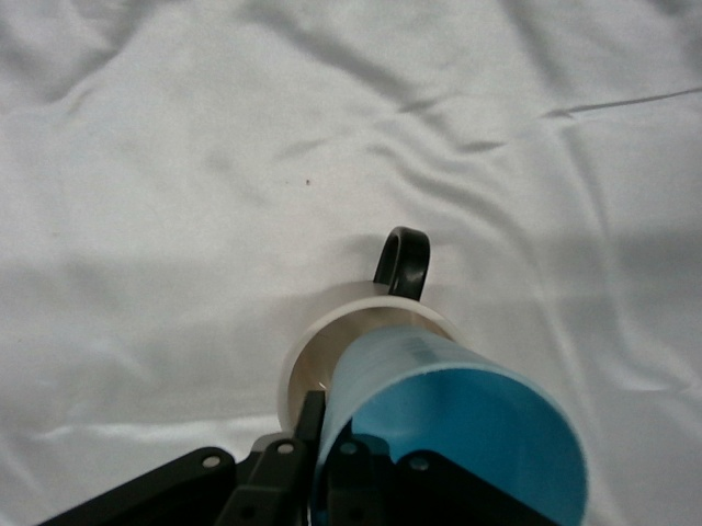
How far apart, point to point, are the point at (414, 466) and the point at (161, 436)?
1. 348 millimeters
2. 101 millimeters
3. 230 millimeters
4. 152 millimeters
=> 3.
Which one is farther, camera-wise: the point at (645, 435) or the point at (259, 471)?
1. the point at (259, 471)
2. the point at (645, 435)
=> 2.
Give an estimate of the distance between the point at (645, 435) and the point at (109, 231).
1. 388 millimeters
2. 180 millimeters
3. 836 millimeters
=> 1.
